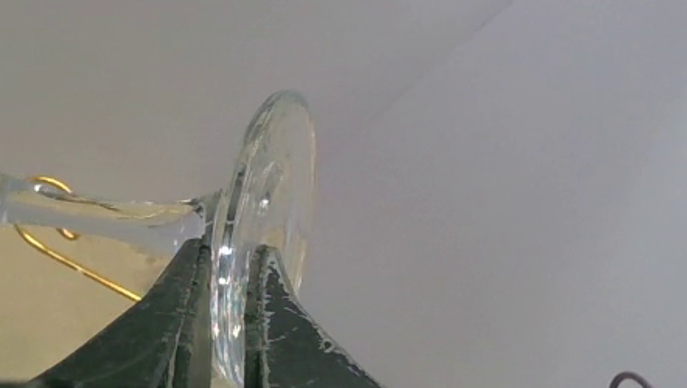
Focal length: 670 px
depth of point (x=453, y=236)	104.4 centimeters
depth of point (x=445, y=301)	103.9 centimeters
depth of point (x=401, y=351)	106.1 centimeters
